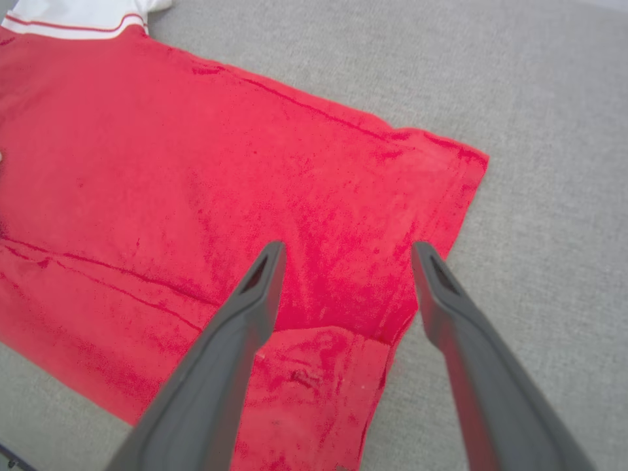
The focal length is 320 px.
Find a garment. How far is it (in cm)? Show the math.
Position in the image: (180, 162)
Edge pixels: (90, 398), (236, 68)
Span in the image = sqrt((236 - 90)^2 + (398 - 68)^2) = 361 px
True span ≈ 24.3 cm
Distance = focal length * true span / span in the image = 320 * 24.3 / 361 = 21.5 cm
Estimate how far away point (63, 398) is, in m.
0.186
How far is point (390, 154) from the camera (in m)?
0.210
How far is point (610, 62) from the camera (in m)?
0.245
